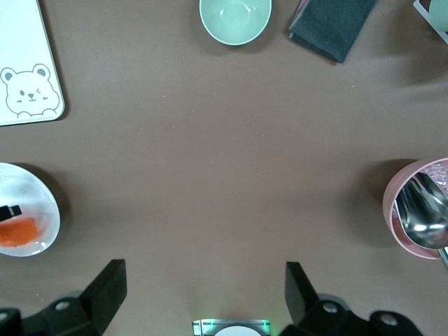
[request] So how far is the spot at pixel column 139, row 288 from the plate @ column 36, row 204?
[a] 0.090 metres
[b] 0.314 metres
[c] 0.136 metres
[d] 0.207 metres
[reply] b
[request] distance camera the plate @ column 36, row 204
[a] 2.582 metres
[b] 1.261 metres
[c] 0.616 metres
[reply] c
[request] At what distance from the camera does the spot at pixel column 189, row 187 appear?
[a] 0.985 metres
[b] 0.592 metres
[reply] b
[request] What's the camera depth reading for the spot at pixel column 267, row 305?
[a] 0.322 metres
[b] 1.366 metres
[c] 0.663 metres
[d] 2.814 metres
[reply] c
